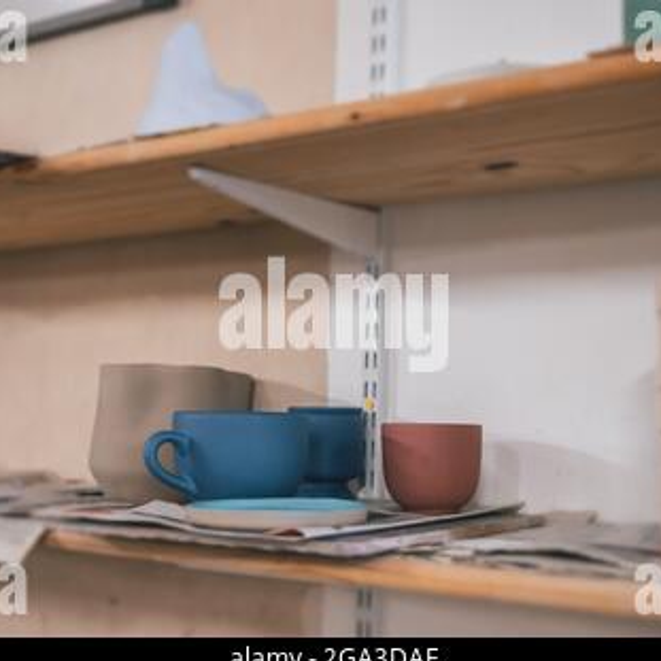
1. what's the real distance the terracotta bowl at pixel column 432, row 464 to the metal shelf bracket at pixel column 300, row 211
I get 0.8 ft.
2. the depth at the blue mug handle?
Depth: 4.0 ft.
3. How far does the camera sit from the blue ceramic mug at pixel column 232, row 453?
Close to 4.0 ft.
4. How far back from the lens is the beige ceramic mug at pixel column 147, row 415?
I'd say 4.3 ft.
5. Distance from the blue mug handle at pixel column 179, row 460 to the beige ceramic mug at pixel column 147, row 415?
About 0.3 ft.
